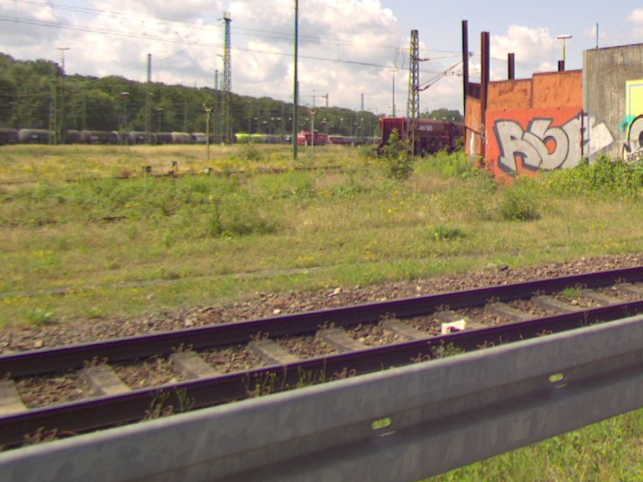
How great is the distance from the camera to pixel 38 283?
10.5 meters

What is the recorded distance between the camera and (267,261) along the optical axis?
1138 centimetres

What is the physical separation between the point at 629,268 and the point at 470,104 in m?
19.1

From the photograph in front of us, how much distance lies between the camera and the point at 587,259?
10.8 m

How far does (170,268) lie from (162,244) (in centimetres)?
177

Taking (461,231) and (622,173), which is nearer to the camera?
(461,231)

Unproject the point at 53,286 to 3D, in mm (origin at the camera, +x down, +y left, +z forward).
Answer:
(453, 2907, 10283)

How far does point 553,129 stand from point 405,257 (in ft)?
42.0

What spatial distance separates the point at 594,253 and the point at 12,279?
726cm

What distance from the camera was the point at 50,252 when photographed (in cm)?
1190

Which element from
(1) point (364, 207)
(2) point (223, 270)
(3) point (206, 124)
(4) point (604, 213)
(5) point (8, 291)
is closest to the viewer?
(5) point (8, 291)

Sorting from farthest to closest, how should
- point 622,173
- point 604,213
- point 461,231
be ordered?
point 622,173 > point 604,213 > point 461,231

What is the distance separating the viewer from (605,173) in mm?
20760

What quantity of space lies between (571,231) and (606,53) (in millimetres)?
10594

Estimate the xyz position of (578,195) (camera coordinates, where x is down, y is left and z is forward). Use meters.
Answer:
(-1.01, -6.28, 19.80)

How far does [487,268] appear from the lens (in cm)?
1031

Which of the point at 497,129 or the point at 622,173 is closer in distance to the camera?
the point at 622,173

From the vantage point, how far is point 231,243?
12.6m

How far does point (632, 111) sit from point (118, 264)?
13962 mm

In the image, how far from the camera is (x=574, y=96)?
22018mm

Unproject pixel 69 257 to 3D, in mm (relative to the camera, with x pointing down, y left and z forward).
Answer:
(162, 3237, 12045)

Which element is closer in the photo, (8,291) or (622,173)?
(8,291)

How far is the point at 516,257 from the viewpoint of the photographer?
1091 cm
